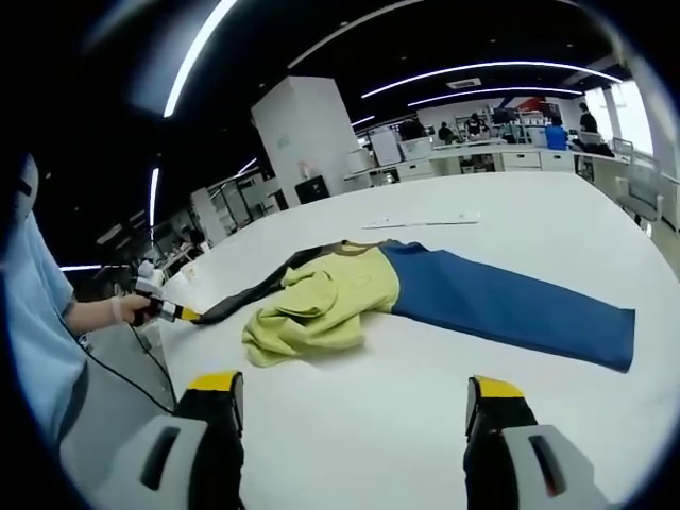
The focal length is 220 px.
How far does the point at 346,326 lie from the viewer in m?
0.247

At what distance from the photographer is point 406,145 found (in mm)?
2054

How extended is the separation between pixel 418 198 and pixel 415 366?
1.898ft

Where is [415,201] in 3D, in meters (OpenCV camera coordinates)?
(0.194, -0.209, 0.626)

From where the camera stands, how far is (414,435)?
13.2 cm

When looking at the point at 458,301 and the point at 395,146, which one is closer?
the point at 458,301

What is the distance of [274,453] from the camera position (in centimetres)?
14.5

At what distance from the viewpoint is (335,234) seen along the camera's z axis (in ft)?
1.985

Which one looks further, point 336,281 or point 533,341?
point 336,281

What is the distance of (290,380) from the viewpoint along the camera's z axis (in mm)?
222

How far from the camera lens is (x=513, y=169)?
149.6 cm

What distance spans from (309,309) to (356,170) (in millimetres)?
2618

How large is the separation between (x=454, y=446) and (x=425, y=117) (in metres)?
6.337

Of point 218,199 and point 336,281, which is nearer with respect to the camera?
point 336,281

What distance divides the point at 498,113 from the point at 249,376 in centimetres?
599.9

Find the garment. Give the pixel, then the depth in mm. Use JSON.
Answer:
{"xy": [426, 296], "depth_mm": 265}

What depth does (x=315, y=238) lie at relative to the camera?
2.081ft

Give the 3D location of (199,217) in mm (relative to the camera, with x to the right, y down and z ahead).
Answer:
(-3777, -1347, 4516)
